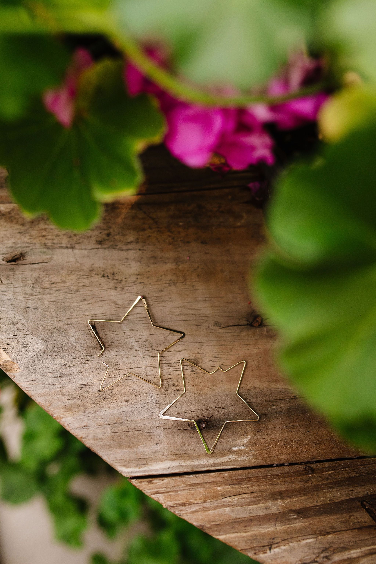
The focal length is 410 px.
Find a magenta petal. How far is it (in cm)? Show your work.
Pixel: (67, 89)
Opposite edges: (56, 118), (84, 49)
Size in pixels = √((84 - 56)² + (118 - 49)²) = 74 px
Physical size ≈ 3.7 cm
Depth = focal length × physical size / size in pixels = 410 × 3.7 / 74 = 20.5 cm
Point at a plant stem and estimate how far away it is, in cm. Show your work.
Pixel: (194, 91)
Opposite edges: (114, 41), (322, 89)
Size in pixels = √((322 - 114)² + (89 - 41)²) = 213 px
Physical size ≈ 8.0 cm
Depth = focal length × physical size / size in pixels = 410 × 8.0 / 213 = 15.4 cm
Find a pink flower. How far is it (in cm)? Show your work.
Pixel: (231, 123)
Opposite edges: (131, 94), (317, 111)
Size in pixels = √((317 - 131)² + (111 - 94)²) = 187 px
Physical size ≈ 9.4 cm
Depth = focal length × physical size / size in pixels = 410 × 9.4 / 187 = 20.6 cm
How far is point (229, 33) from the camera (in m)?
0.153
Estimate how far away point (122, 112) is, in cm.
21.2
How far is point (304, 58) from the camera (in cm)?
18.3
